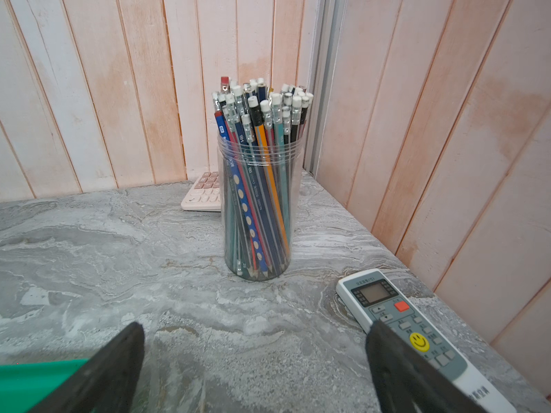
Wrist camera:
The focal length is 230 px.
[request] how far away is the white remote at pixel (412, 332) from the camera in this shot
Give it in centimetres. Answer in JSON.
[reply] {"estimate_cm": 21.5}
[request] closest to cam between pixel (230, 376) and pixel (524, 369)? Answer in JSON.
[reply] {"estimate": "pixel (230, 376)"}
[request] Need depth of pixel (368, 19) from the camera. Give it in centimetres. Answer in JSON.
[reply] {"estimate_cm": 37.1}
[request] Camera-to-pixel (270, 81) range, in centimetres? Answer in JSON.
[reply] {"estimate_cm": 46.1}
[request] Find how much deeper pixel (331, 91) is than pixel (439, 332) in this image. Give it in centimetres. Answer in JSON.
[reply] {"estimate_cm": 25.3}
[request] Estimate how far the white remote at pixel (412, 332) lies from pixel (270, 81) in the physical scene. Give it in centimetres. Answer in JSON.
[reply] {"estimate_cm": 43.8}
